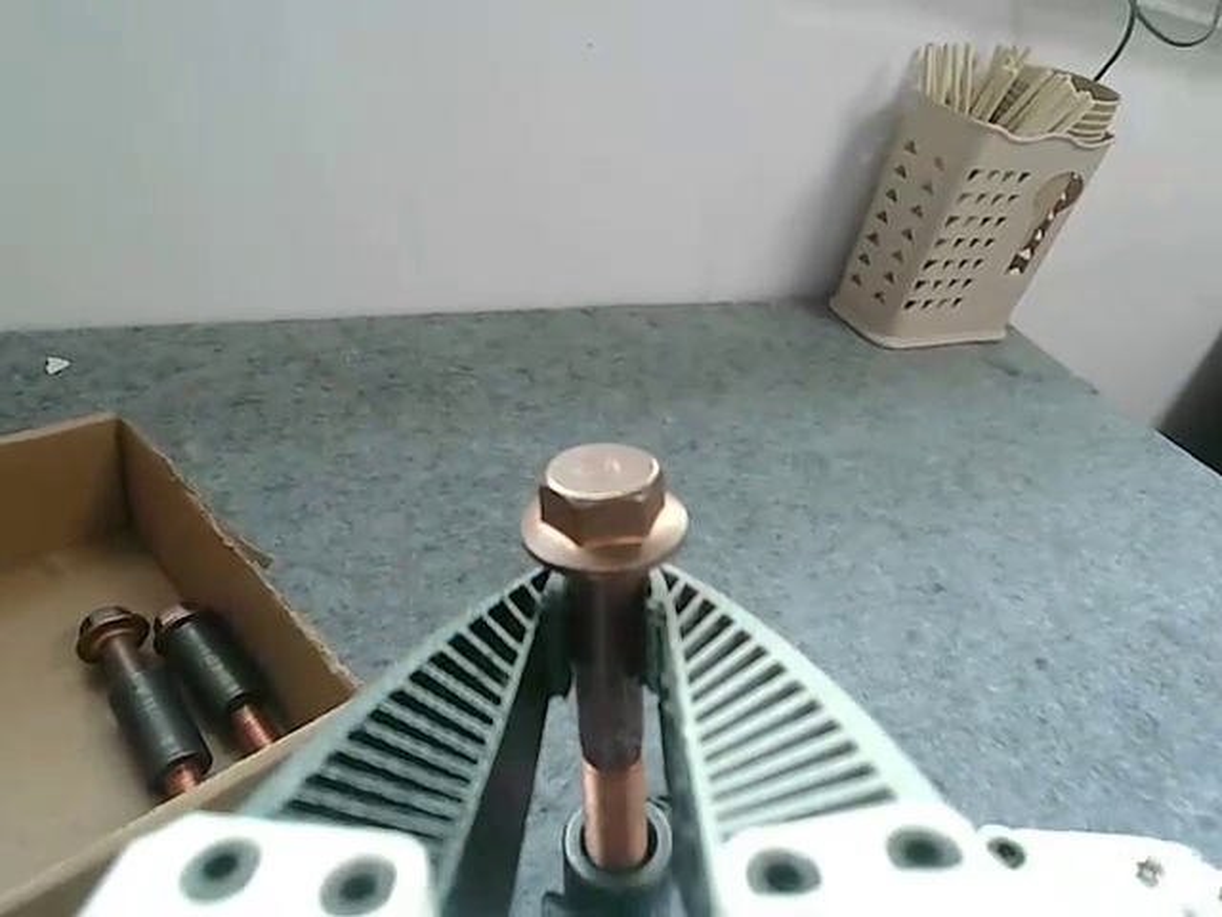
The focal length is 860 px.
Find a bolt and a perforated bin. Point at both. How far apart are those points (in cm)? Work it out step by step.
Bolt: at (193, 639), depth ~ 27.2 cm
Perforated bin: at (974, 201), depth ~ 58.6 cm
Offset in the image plane ~ 44.3 cm
Depth offset = 58.6 - 27.2 = 31.4 cm
Straight-line distance = sqrt(offset in the image plane**2 + depth offset**2) = sqrt(44.3**2 + 31.4**2) = 54.3 cm
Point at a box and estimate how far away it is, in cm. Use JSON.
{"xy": [104, 526], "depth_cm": 31.5}
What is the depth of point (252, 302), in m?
0.453
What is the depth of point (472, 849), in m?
0.086
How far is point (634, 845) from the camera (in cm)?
13.2
